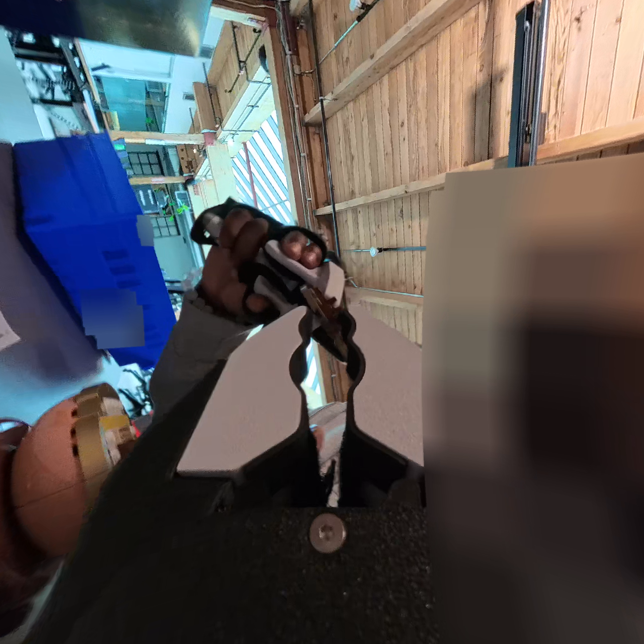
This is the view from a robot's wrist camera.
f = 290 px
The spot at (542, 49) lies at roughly 170.3 cm from the camera.
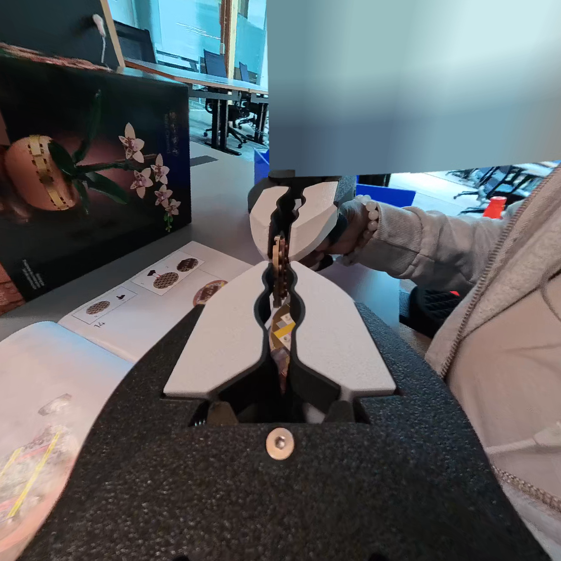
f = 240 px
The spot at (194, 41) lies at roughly 405.3 cm from the camera.
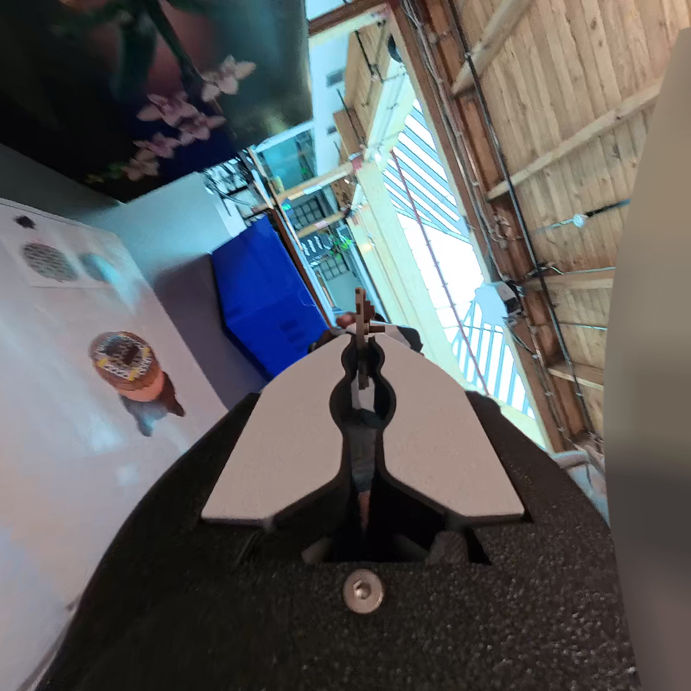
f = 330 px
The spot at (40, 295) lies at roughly 17.5 cm from the camera.
